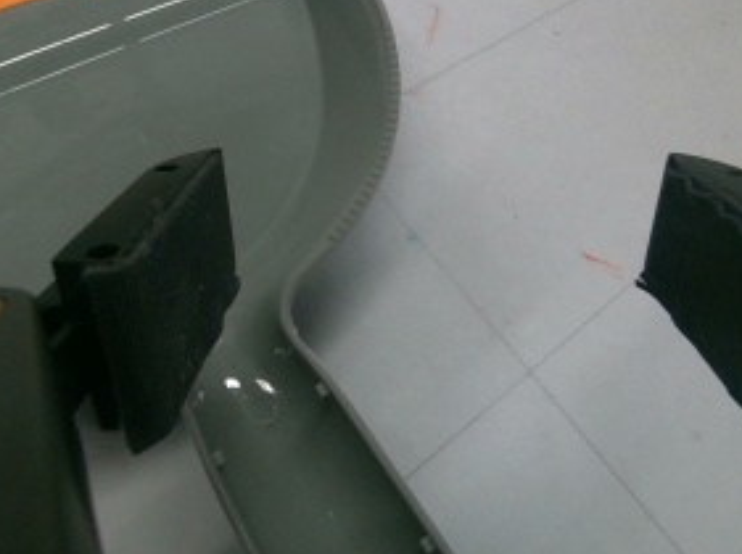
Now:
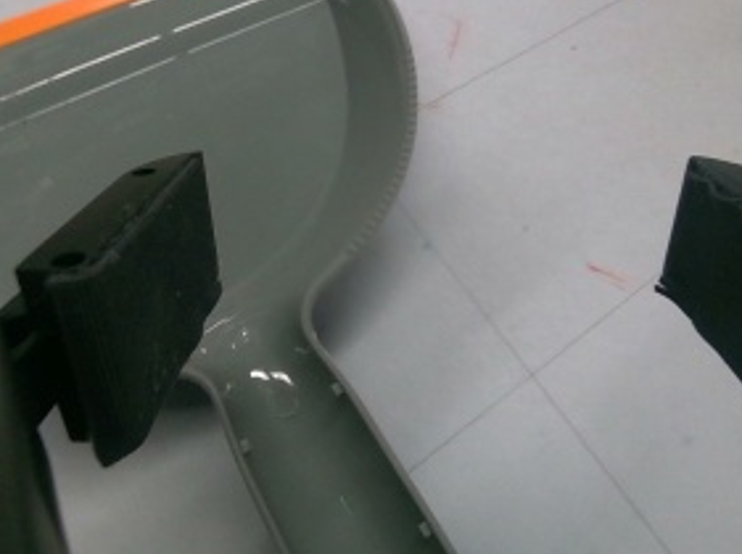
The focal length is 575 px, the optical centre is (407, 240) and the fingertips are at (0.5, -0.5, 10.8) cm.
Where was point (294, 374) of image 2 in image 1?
[273, 378]
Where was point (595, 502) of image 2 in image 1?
[605, 506]
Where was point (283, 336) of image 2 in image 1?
[261, 337]
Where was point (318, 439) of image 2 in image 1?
[301, 447]
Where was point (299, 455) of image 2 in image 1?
[282, 465]
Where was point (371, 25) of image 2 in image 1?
[345, 11]
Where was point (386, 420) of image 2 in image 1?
[377, 425]
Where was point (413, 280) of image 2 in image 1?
[399, 274]
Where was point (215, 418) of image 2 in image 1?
[184, 430]
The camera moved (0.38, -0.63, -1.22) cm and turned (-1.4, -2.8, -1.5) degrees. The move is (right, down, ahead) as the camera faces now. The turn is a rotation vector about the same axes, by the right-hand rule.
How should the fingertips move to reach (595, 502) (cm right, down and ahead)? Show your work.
In image 1: (605, 506)
Lens distortion: small
Corrected for the turn = (605, 506) rotated by (1.4, 2.8, 1.5) degrees = (628, 499)
Parallax in x = 628 - 595 = 33 px
Pixels from centre = 628 - 407 = 221 px
Depth = (focal length × move right - pixels from centre × move ahead) / parallax = (575 × 0.38 - 221 × (-1.22)) / 33 = (218.5 - (-269.62)) / 33 = 488.12 / 33 = 14.8 cm
Right of the camera = (x - centre x) × depth / focal length = (595 - 407) × 14.8 / 575 = 4.8 cm
Down from the camera = (y - centre y) × depth / focal length = (502 - 240) × 14.8 / 575 = 6.7 cm
From the fingertips = (right, down, depth) - fingertips = (4.8, 6.7, 14.8) - (0.5, -0.5, 10.8) = (4.3, 7.2, 4.0) cm
If I closed now, would that point be between the fingertips? no
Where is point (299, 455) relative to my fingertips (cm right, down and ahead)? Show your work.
In image 1: (282, 465)
Lens distortion: small, but there's too little parallax to triangulate reliably
Depth ≈ 12.5 cm
Right of the camera = (x - centre x) × depth / focal length = (299 - 407) × 12.5 / 575 = -2.3 cm
Down from the camera = (y - centre y) × depth / focal length = (455 - 240) × 12.5 / 575 = 4.7 cm
From the fingertips = (right, down, depth) - fingertips = (-2.3, 4.7, 12.5) - (0.5, -0.5, 10.8) = (-2.8, 5.2, 1.7) cm
If I closed now, would that point be between the fingertips? no
